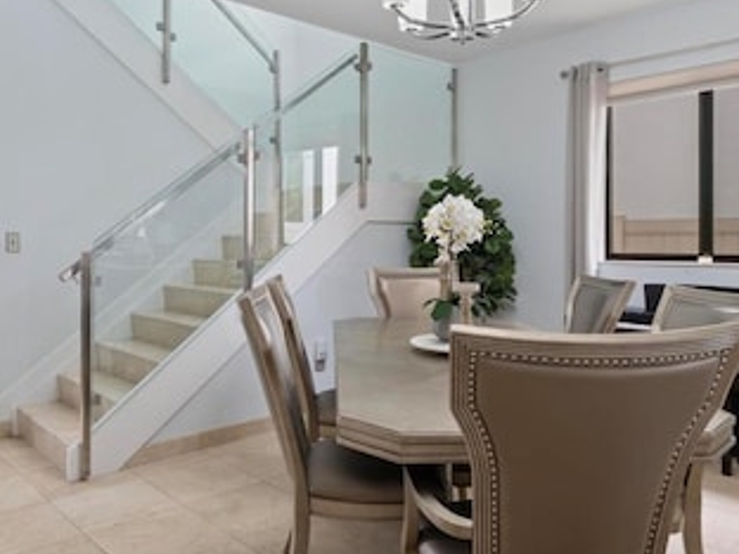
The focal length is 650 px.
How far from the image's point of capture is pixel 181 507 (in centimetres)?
286

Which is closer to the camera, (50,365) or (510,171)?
(50,365)

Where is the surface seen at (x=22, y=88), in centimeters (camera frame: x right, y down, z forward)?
(-210, -114, 370)

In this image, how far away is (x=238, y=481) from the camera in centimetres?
319

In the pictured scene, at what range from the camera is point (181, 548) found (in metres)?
2.49

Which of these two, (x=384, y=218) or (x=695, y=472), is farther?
(x=384, y=218)

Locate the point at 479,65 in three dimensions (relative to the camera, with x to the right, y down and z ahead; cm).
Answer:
(85, -168, 510)

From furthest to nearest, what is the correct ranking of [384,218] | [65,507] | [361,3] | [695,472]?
[384,218] → [361,3] → [65,507] → [695,472]

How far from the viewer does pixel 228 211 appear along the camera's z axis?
384 centimetres

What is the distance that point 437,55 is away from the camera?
509cm

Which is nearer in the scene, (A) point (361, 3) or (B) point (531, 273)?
(A) point (361, 3)

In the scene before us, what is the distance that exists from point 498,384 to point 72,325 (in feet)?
11.8

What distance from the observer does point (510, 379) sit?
1.18 metres

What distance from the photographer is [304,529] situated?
203 cm

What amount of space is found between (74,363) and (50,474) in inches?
39.0

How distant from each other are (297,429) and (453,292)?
1.03m

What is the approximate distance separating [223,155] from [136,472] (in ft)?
6.03

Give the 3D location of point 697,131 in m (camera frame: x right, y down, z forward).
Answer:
(2.02, -0.92, 4.16)

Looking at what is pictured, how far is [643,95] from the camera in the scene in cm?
423

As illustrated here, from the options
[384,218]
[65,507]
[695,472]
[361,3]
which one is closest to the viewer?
[695,472]

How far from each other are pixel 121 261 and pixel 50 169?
3.17 ft

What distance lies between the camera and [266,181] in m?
3.98

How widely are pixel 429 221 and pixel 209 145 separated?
2.61 meters
